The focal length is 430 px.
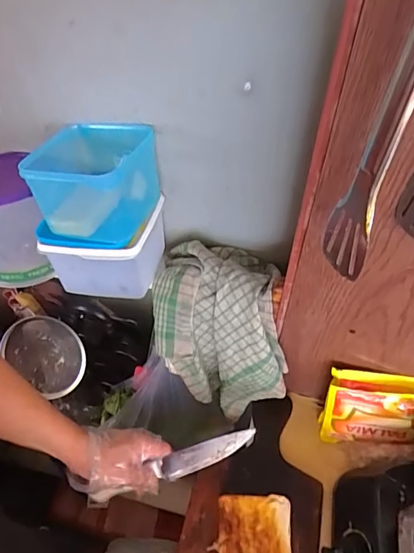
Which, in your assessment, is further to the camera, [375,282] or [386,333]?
[386,333]

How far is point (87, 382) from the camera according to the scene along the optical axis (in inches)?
37.12

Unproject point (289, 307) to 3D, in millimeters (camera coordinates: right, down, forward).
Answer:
(103, 39, 534)

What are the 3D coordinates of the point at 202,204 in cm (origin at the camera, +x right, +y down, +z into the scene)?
(-0.6, -10.5, 62.7)

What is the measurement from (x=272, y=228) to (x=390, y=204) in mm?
280

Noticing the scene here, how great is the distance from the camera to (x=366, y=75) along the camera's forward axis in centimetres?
29.7

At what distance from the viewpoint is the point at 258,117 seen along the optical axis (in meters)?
0.49

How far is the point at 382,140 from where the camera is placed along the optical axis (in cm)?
25.8

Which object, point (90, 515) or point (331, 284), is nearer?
point (331, 284)

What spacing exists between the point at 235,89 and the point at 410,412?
1.495 ft

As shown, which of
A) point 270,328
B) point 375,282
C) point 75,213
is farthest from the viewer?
point 270,328

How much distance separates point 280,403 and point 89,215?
40.8 cm

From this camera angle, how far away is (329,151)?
35.1 centimetres

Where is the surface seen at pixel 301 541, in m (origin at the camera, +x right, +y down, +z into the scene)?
(0.122, 0.342, 0.547)

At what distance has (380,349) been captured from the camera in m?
0.55

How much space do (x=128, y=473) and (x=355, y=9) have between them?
524mm

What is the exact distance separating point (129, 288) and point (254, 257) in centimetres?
19.4

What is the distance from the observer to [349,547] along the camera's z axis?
1.636ft

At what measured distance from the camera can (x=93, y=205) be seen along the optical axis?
484 millimetres

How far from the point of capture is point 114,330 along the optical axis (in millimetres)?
738

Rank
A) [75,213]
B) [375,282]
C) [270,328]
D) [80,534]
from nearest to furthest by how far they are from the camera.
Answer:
[375,282] → [75,213] → [270,328] → [80,534]

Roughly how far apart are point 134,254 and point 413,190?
304 mm

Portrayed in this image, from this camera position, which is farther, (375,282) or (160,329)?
(160,329)
